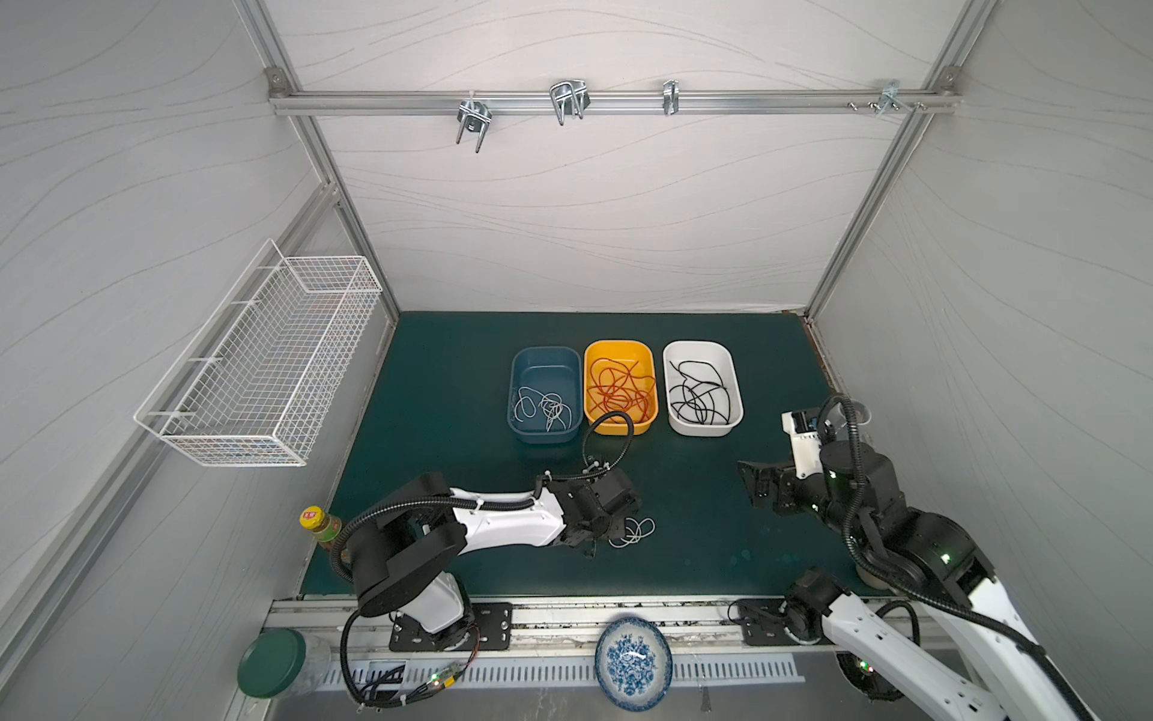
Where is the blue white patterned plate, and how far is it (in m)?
(633, 664), 0.710 m
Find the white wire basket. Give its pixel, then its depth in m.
(254, 387), 0.686 m
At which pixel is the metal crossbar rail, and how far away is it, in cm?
(280, 103), 78.6 cm
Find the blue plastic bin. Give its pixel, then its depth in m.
(546, 384), 1.082 m
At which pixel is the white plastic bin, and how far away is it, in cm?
(704, 398), 104.8 cm
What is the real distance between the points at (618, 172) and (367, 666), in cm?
101.6
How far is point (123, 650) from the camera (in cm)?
53.1
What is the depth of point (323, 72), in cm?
80.1
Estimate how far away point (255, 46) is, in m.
0.744
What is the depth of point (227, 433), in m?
0.634
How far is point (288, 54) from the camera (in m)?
0.781
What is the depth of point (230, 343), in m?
0.649
